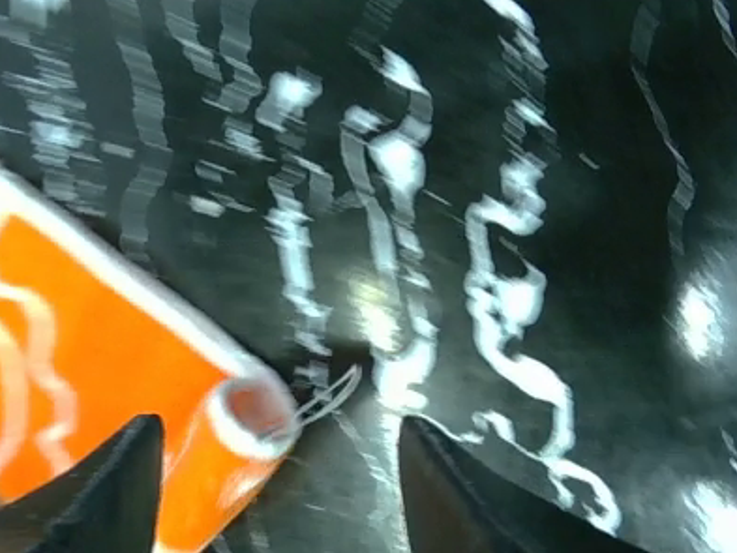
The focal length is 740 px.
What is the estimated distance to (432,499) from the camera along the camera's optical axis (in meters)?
0.111

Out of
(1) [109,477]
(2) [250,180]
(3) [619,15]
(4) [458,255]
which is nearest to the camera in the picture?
(1) [109,477]

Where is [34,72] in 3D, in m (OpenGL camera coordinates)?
(-0.145, 0.089, -0.312)

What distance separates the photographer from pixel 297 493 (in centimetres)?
28.9

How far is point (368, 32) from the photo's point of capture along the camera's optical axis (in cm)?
26.0

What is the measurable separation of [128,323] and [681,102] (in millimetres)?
209

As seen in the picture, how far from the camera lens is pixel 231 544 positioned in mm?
303

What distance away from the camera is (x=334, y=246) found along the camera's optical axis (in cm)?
27.3

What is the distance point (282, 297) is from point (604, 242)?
11.6 centimetres

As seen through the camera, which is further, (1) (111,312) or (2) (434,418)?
(1) (111,312)

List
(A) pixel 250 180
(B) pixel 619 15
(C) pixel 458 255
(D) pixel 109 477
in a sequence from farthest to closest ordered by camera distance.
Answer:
(A) pixel 250 180 → (C) pixel 458 255 → (B) pixel 619 15 → (D) pixel 109 477

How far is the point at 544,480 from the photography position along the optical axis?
25.5cm

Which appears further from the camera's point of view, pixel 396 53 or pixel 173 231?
pixel 173 231

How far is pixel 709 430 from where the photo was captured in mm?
236

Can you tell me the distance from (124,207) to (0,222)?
0.059 metres

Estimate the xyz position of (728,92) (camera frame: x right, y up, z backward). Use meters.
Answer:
(0.102, 0.052, -0.226)

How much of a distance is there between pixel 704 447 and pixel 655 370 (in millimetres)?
28

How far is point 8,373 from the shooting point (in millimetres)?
313

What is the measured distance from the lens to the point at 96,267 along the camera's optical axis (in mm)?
293

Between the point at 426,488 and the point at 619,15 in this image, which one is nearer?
the point at 426,488

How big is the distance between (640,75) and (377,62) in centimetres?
8.3

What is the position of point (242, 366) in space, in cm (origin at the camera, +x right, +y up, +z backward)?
(-4.9, -3.5, -27.9)
